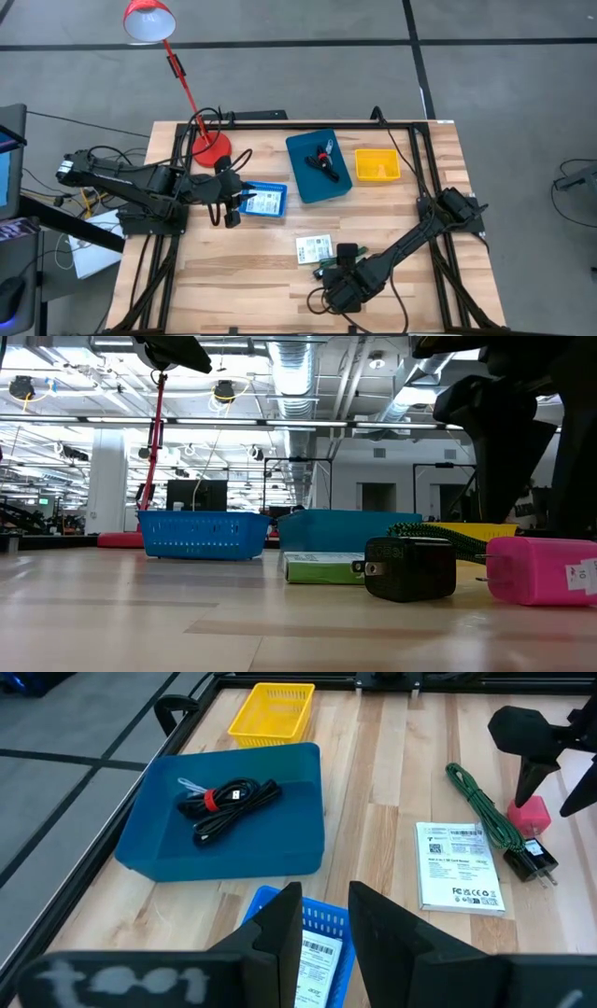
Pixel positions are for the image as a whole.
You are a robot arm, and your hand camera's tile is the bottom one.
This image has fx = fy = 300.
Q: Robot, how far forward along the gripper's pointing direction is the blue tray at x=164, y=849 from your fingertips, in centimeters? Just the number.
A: 31.4
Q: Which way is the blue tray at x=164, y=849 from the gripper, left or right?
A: left
